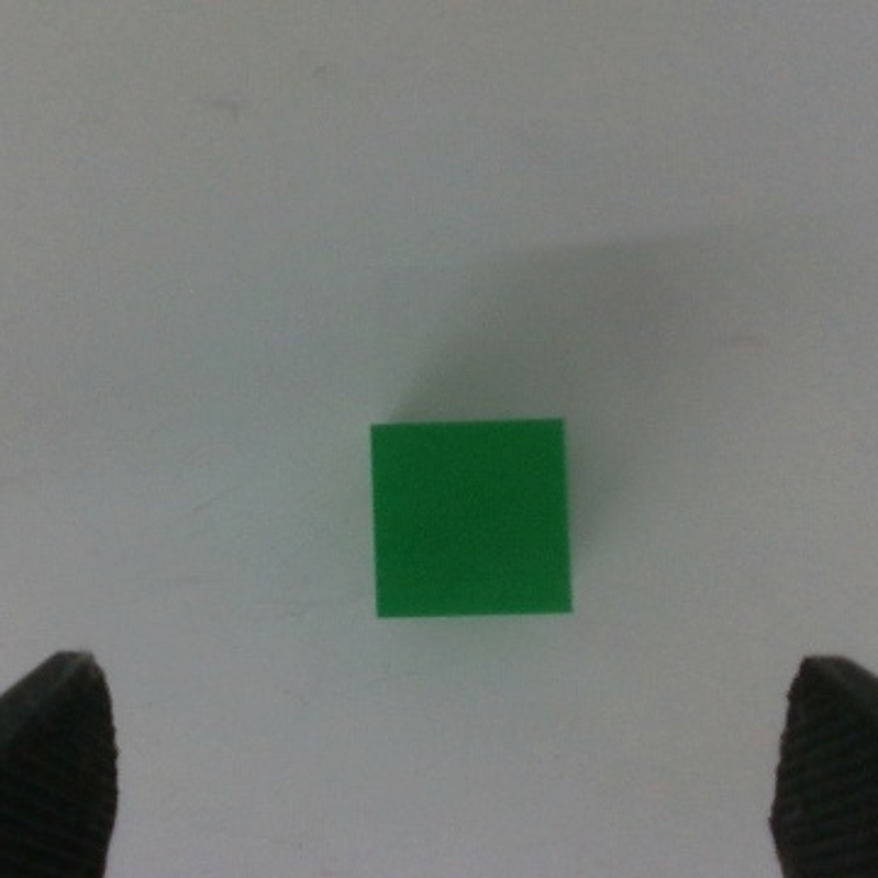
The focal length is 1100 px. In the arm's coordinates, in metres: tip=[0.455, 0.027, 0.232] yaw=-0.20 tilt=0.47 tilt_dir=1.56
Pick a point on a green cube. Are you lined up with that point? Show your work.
Green cube: pixel (467, 518)
Going straight down, the gripper lands at: (477, 623)
Error right in the picture ≈ -0.002 m
Error up in the picture ≈ 0.028 m
Picture right, in the arm's axes = (cos(yaw), sin(yaw)) = (cos(-0.20), sin(-0.20)) = (0.980, -0.199)
Picture up, in the arm's axes = (-sin(yaw), cos(yaw)) = (0.199, 0.980)
Move = error right · picture right + error up · picture up = -0.002 · (0.980, -0.199) + 0.028 · (0.199, 0.980) = (0.004, 0.028) m
Goal = tip + move = (0.455, 0.027) + (0.004, 0.028) = (0.459, 0.055) m
Distance to move = √(0.004² + 0.028²) = 0.028 m
Lined up (within 0.02 m)? 0.028 ≥ 0.02, so no
